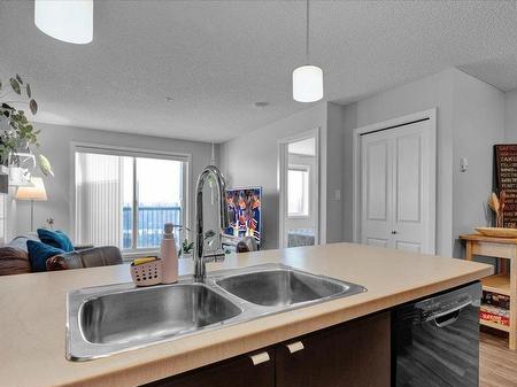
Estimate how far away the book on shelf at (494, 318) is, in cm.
265.8
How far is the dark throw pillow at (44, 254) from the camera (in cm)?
202.7
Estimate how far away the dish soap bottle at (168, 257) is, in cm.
104.0
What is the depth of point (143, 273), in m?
1.007
